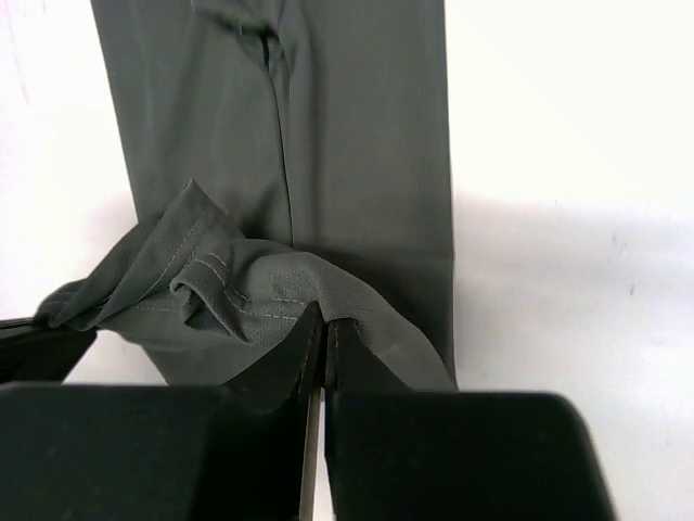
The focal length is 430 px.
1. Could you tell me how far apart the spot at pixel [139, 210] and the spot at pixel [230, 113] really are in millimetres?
97 mm
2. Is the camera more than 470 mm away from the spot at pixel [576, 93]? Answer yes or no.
No
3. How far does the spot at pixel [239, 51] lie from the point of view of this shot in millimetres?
It's about 246 mm away.
